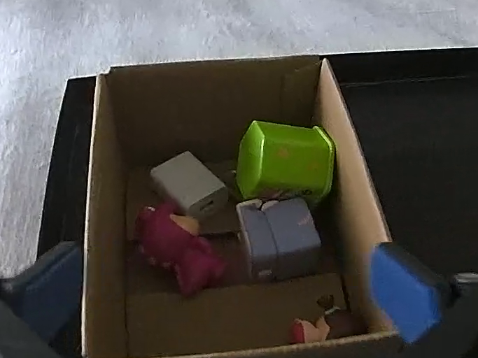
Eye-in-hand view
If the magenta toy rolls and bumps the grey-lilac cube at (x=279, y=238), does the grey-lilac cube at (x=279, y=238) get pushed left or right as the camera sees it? right
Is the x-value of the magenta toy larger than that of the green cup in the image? no
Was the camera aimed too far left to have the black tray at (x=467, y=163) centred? yes
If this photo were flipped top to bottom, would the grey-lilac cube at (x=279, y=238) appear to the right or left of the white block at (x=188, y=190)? right
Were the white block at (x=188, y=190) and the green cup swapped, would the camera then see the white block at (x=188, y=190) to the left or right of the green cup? right
